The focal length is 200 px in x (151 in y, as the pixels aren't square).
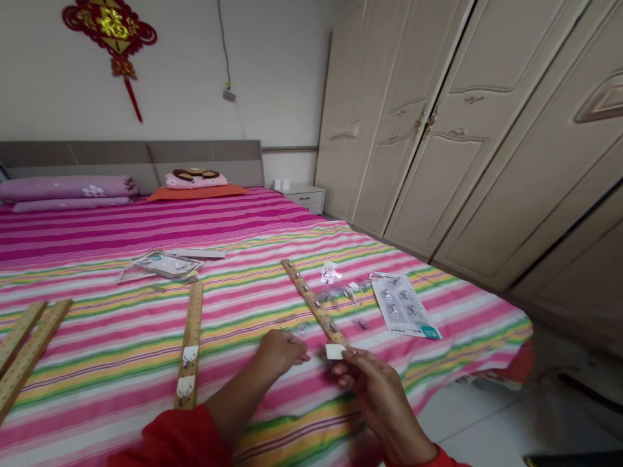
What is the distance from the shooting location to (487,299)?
65.4 cm

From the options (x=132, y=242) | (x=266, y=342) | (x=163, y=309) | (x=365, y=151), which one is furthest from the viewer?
(x=365, y=151)

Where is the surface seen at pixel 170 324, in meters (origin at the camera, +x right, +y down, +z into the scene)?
(-0.315, 0.275, 0.400)

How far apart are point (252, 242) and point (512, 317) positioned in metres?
0.788

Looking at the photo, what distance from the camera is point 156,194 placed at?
132.2cm

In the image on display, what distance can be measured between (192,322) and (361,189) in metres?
1.969

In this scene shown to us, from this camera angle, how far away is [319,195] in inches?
95.54

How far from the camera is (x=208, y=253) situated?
0.672 meters

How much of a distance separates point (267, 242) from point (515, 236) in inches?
49.66

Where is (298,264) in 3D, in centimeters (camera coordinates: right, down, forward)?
(-4.6, 13.5, 66.7)

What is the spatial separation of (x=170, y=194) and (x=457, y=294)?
1724mm

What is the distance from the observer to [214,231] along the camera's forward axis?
93.3cm

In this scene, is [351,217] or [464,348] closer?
[464,348]

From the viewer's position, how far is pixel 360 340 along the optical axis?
449mm

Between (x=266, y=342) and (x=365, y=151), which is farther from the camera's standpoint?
(x=365, y=151)

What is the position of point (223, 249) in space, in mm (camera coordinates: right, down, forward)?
(-342, 85, 741)

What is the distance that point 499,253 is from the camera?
4.398 feet

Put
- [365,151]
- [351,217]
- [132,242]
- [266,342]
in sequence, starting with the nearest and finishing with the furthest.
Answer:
[266,342] < [132,242] < [365,151] < [351,217]

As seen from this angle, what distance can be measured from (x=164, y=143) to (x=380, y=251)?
1.927m

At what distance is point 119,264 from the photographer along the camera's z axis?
56.5 cm

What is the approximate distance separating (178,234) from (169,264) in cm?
39.0

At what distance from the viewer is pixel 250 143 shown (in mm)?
1811

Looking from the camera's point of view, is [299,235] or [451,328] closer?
[451,328]
